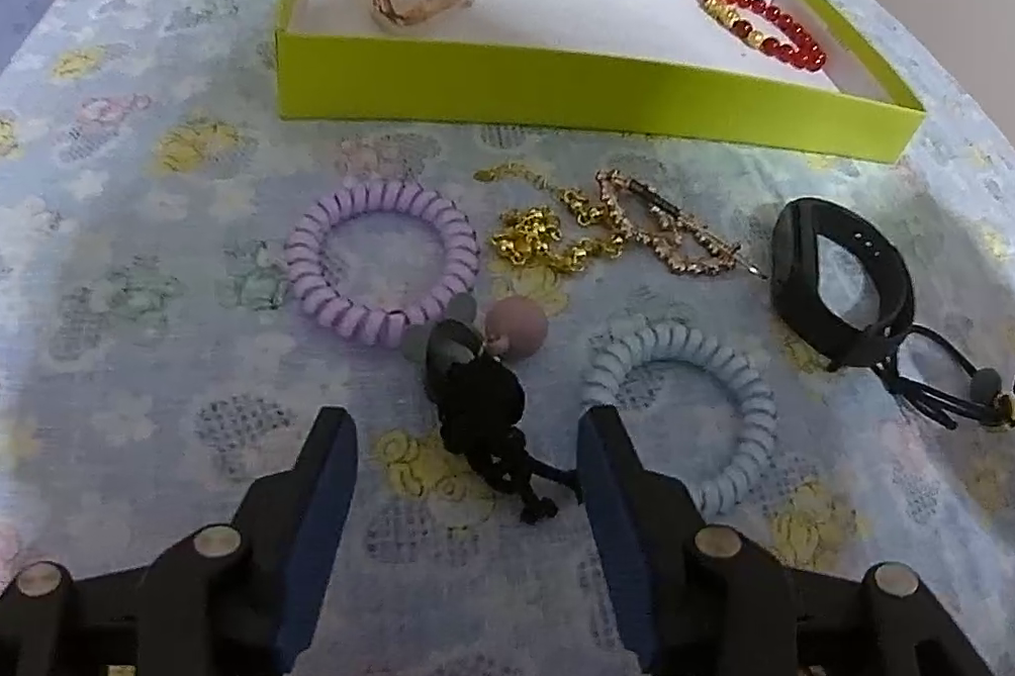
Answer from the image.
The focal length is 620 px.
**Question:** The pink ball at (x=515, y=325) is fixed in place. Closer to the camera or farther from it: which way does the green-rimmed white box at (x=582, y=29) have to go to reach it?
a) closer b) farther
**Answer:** a

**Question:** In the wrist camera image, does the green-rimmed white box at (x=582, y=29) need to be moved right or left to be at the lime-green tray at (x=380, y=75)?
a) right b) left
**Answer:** b

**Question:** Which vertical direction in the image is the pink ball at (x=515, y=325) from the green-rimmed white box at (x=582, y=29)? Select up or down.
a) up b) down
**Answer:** b

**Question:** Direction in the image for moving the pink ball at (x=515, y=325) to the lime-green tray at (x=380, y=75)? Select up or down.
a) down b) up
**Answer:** b

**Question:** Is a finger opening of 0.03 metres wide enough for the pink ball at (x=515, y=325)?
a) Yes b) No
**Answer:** a

